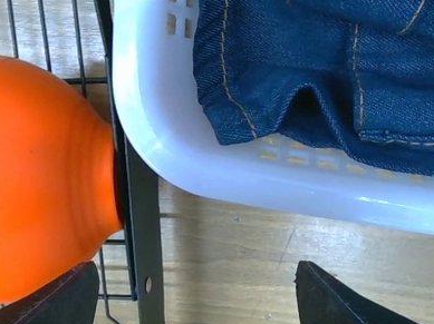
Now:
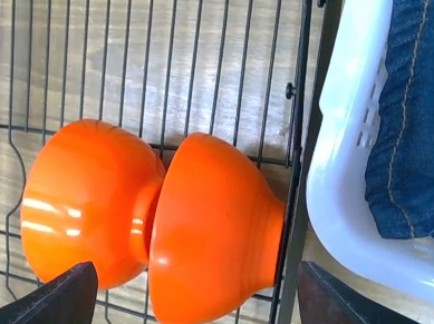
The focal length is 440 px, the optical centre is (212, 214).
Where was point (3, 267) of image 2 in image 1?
out of view
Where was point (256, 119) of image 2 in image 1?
[73, 33]
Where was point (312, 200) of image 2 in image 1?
[125, 112]
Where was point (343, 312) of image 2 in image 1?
on the gripper
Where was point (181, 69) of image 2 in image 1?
out of view
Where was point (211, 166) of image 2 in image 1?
[2, 94]
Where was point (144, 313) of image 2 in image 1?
out of view
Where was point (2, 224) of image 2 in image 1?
out of view
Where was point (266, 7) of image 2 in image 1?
out of view
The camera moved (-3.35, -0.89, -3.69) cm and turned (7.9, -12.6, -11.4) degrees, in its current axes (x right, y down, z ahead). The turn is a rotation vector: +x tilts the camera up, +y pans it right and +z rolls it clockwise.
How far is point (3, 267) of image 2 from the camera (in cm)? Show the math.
Match in image 1: out of view, so can't triangulate
Depth by eye ≈ 41.1 cm
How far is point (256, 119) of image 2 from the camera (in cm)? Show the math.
Match in image 1: (73, 33)
Lens distortion: small
Without the rotation = (73, 33) rotated by (-7.9, 12.6, 11.4) degrees = (207, 93)
Shift in x = 207 − 256 = -49 px
Pixels from centre = 207 − 212 = -5 px
Depth = (focal length × move right − pixels from centre × move ahead) ÷ shift = (440 × (-3.35) − (-5) × (-3.69)) ÷ (-49) = (-1474 − 18.45) ÷ (-49) = -1492.45 ÷ (-49) = 30.5 cm
